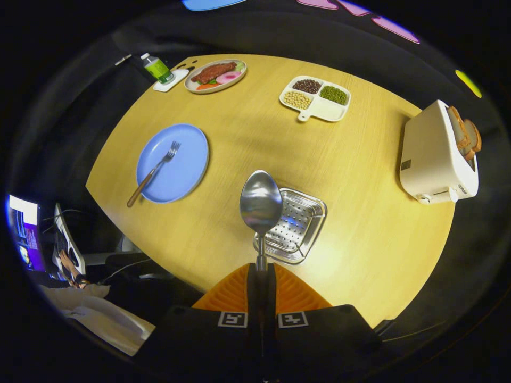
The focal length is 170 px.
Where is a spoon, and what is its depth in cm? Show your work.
Pixel: (261, 205)
Opposite edges: (243, 220), (278, 220)
Apparent size = 278 - 243 = 35 px
Real size ≈ 2.9 cm
Depth = focal length · real size / apparent size = 170 · 2.9 / 35 = 14.1 cm
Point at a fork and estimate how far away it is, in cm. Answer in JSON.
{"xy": [169, 156], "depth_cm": 35.7}
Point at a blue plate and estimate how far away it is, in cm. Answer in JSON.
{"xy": [176, 178], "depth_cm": 34.5}
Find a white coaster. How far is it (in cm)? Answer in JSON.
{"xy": [159, 88], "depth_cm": 42.7}
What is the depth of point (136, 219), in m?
0.350
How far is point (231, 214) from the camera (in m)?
0.325
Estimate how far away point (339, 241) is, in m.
0.293
